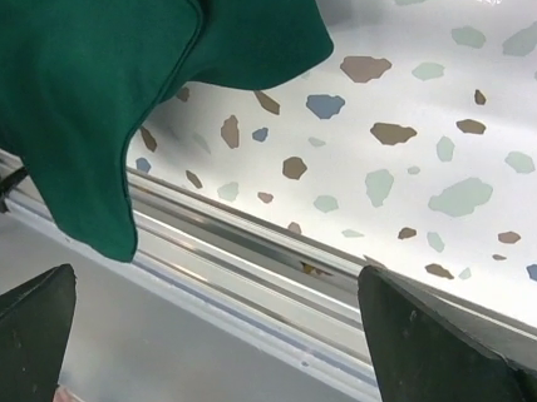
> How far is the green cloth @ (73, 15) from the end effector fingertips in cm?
approximately 12 cm
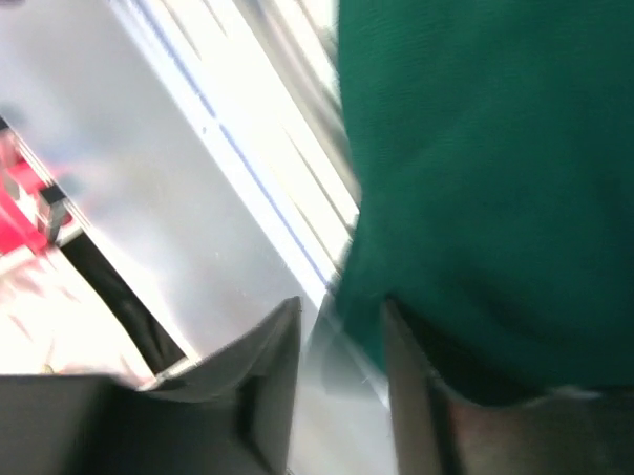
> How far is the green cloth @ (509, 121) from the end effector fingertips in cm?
approximately 8 cm
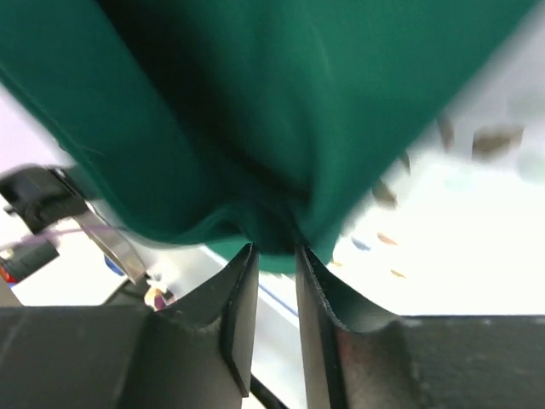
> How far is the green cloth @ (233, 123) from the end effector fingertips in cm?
approximately 6 cm
